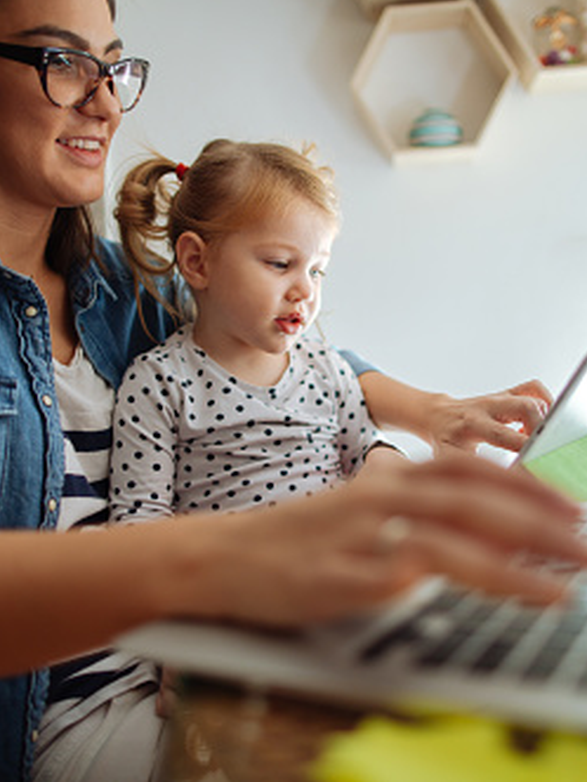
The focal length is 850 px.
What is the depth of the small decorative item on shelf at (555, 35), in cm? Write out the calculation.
Opposite edges: (555, 6), (555, 66)
Physical size: about 13.1 cm
Apparent size = 66 - 6 = 60 px
Depth = focal length * physical size / apparent size = 850 * 13.1 / 60 = 185.6 cm
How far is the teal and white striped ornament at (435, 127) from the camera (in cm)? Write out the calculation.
Opposite edges: (409, 130), (462, 130)
Physical size: about 12.1 cm
Apparent size = 462 - 409 = 53 px
Depth = focal length * physical size / apparent size = 850 * 12.1 / 53 = 194.1 cm
